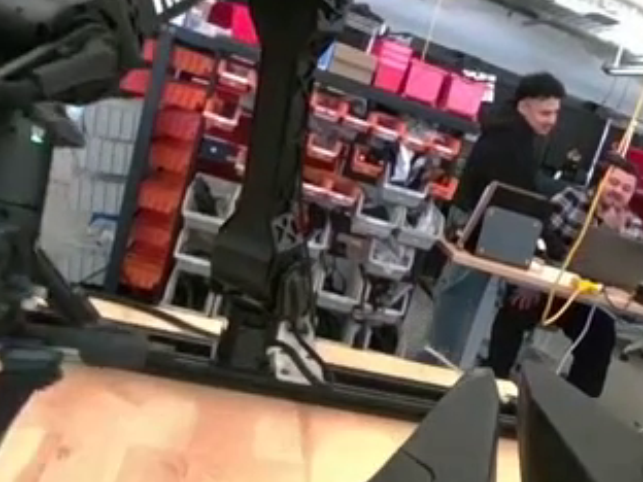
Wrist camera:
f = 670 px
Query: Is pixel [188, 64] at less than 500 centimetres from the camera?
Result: yes
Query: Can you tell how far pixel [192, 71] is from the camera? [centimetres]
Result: 231.8
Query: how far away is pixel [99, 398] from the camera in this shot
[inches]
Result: 23.4
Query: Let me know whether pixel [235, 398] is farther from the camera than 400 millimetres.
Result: yes
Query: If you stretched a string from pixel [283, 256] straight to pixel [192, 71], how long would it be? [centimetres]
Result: 180.5
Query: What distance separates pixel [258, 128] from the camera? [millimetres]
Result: 616
